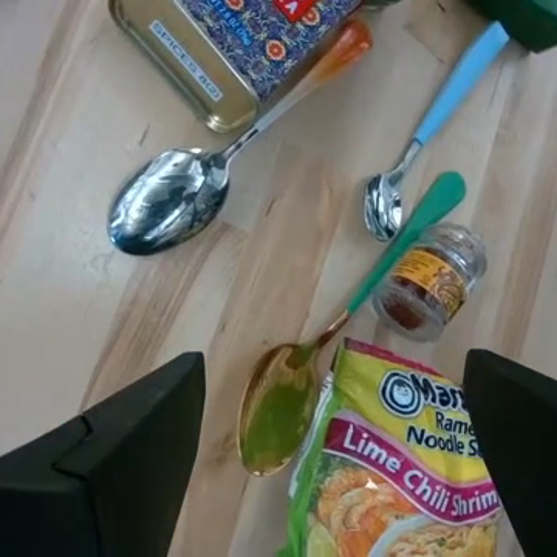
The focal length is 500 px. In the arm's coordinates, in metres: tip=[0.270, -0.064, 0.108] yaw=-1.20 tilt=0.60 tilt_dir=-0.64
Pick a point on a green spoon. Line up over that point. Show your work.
Green spoon: at (279, 401)
Spot straight below the gripper: (173, 317)
Offset right in the image: about 0.041 m
Offset up in the image: about -0.037 m
Image right, in the arm's axes = (cos(yaw), sin(yaw)) = (cos(-1.20), sin(-1.20)) = (0.362, -0.932)
Image up, in the arm's axes = (-sin(yaw), cos(yaw)) = (0.932, 0.362)
Move = offset right * image right + offset up * image up = 0.041 * (0.362, -0.932) + (-0.037) * (0.932, 0.362) = (-0.020, -0.052) m
New position = tip + move = (0.270, -0.064) + (-0.020, -0.052) = (0.250, -0.116) m
Length of the move = sqrt((-0.020)^2 + (-0.052)^2) = 0.056 m
Lined up to begin with (within 0.02 m)? 0.056 >= 0.02, so no
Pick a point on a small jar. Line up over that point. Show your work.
Small jar: at (420, 296)
Spot straight below the gripper: (173, 317)
Offset right in the image: about 0.108 m
Offset up in the image: about 0.007 m
Image right, in the arm's axes = (cos(yaw), sin(yaw)) = (cos(-1.20), sin(-1.20)) = (0.362, -0.932)
Image up, in the arm's axes = (-sin(yaw), cos(yaw)) = (0.932, 0.362)
Move = offset right * image right + offset up * image up = 0.108 * (0.362, -0.932) + 0.007 * (0.932, 0.362) = (0.046, -0.098) m
New position = tip + move = (0.270, -0.064) + (0.046, -0.098) = (0.316, -0.162) m
Length of the move = sqrt(0.046^2 + (-0.098)^2) = 0.108 m
Lined up to begin with (within 0.02 m)? 0.108 >= 0.02, so no
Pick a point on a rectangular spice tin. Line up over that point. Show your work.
Rectangular spice tin: at (234, 48)
Spot straight below the gripper: (173, 317)
Offset right in the image: about 0.008 m
Offset up in the image: about 0.099 m
Image right, in the arm's axes = (cos(yaw), sin(yaw)) = (cos(-1.20), sin(-1.20)) = (0.362, -0.932)
Image up, in the arm's axes = (-sin(yaw), cos(yaw)) = (0.932, 0.362)
Move = offset right * image right + offset up * image up = 0.008 * (0.362, -0.932) + 0.099 * (0.932, 0.362) = (0.095, 0.028) m
New position = tip + move = (0.270, -0.064) + (0.095, 0.028) = (0.365, -0.036) m
Length of the move = sqrt(0.095^2 + 0.028^2) = 0.099 m
Lined up to begin with (within 0.02 m)? 0.099 >= 0.02, so no
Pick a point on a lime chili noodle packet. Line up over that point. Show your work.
Lime chili noodle packet: at (392, 488)
Spot straight below the gripper: (173, 317)
Offset right in the image: about 0.087 m
Offset up in the image: about -0.079 m
Image right, in the arm's axes = (cos(yaw), sin(yaw)) = (cos(-1.20), sin(-1.20)) = (0.362, -0.932)
Image up, in the arm's axes = (-sin(yaw), cos(yaw)) = (0.932, 0.362)
Move = offset right * image right + offset up * image up = 0.087 * (0.362, -0.932) + (-0.079) * (0.932, 0.362) = (-0.042, -0.110) m
New position = tip + move = (0.270, -0.064) + (-0.042, -0.110) = (0.228, -0.174) m
Length of the move = sqrt((-0.042)^2 + (-0.110)^2) = 0.118 m
Lined up to begin with (within 0.02 m)? 0.118 >= 0.02, so no
